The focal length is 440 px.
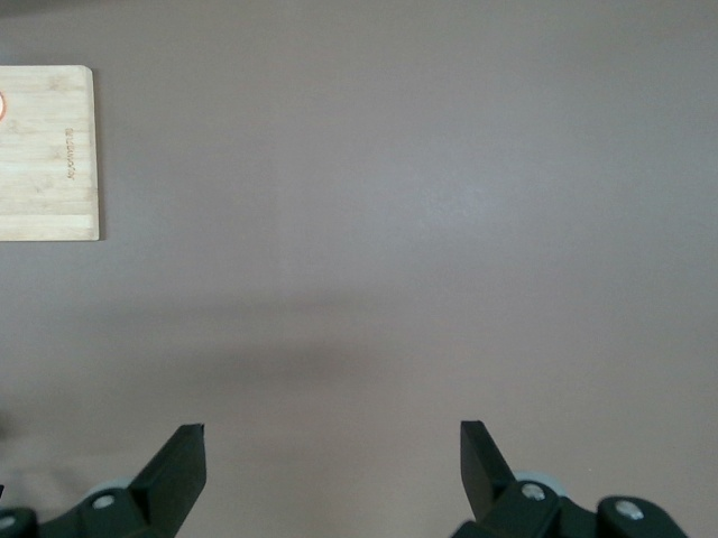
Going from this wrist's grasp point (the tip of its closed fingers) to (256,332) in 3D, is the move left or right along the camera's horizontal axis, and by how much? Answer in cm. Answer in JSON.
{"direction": "left", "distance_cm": 14.0}

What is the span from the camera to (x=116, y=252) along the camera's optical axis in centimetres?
62.0

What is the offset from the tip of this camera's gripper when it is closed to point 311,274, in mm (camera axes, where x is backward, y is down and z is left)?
(-451, -55, 61)

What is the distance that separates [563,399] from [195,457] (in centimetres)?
59.9

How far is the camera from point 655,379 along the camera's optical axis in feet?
2.006

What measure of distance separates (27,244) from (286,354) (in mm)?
407

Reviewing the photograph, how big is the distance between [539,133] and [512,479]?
0.575 metres

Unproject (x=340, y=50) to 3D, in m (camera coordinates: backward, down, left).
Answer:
(-0.592, -0.302, 0.029)

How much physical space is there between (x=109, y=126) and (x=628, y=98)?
72.1 cm

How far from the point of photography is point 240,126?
60.3 centimetres

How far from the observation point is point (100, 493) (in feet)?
0.348

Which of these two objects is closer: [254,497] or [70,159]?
[70,159]

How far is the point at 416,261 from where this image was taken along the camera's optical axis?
61.0cm

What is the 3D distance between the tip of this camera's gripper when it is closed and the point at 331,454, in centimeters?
51.4

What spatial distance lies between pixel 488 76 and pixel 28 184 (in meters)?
0.655

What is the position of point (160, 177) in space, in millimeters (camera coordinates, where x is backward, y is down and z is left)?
(-611, -132, 284)

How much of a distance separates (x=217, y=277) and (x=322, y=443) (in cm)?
28.5

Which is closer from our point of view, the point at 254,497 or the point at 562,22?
the point at 562,22

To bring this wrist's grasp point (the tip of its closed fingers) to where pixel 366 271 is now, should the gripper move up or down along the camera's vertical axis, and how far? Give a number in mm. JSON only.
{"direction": "up", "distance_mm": 58}

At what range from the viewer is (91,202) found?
60.3 centimetres

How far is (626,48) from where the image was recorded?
0.582 m

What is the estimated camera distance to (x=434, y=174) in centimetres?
60.0

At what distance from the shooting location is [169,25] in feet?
1.956

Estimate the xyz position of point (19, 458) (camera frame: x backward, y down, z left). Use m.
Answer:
(-0.645, 0.282, 0.513)
